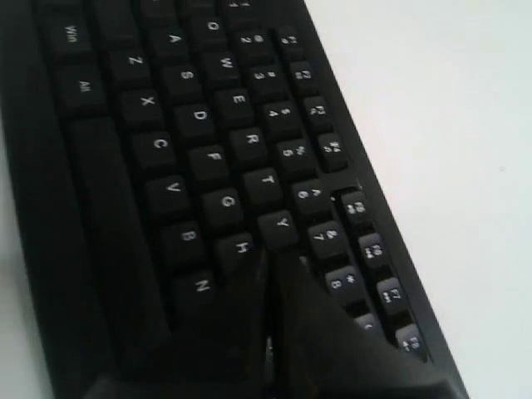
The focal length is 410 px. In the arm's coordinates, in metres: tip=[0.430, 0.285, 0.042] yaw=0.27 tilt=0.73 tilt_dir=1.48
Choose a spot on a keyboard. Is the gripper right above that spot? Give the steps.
Keyboard: at (181, 136)
Spot straight below the gripper: (238, 301)
Error right in the image ≈ -0.026 m
Error up in the image ≈ 0.064 m
Image right, in the arm's axes = (cos(yaw), sin(yaw)) = (cos(0.27), sin(0.27)) = (0.964, 0.267)
Image up, in the arm's axes = (-sin(yaw), cos(yaw)) = (-0.267, 0.964)
Move = error right × image right + error up × image up = -0.026 × (0.964, 0.267) + 0.064 × (-0.267, 0.964) = (-0.042, 0.055) m
Goal = tip + move = (0.430, 0.285) + (-0.042, 0.055) = (0.388, 0.340) m
Length of the move = √((-0.042)² + 0.055²) = 0.069 m
Lined up (within 0.02 m)? 0.069 ≥ 0.02, so no
